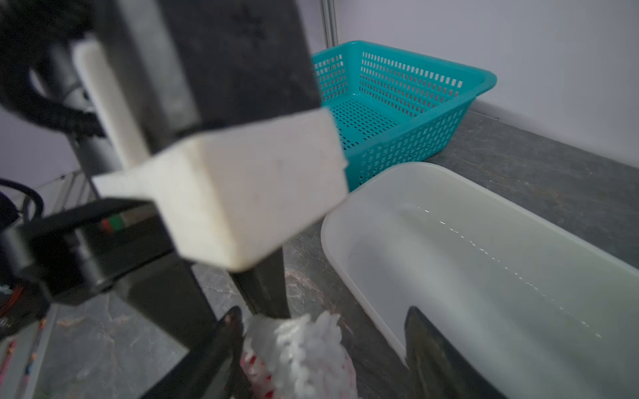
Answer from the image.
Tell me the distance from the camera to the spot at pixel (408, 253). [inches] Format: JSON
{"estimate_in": 10.0}

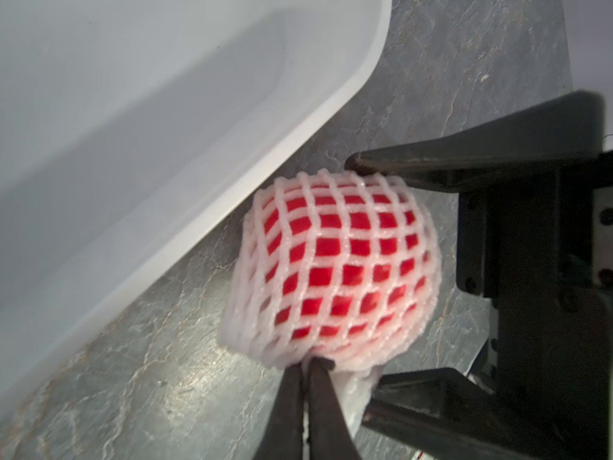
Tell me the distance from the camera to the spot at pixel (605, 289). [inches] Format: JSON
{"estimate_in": 3.2}

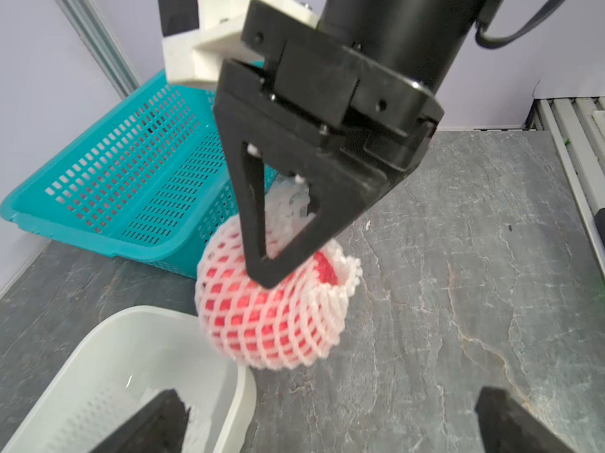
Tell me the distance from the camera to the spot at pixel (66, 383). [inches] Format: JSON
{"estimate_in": 10.4}

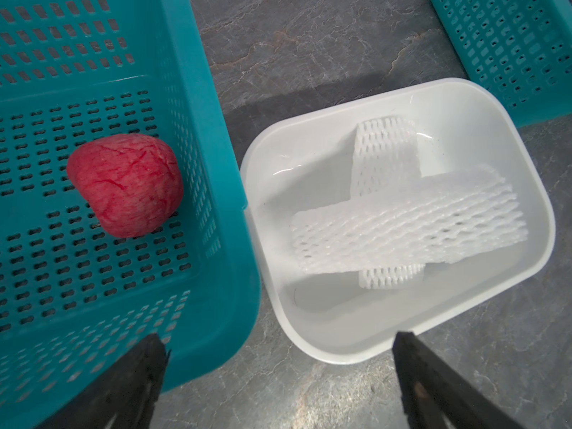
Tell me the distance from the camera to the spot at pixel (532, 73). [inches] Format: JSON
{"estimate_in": 9.3}

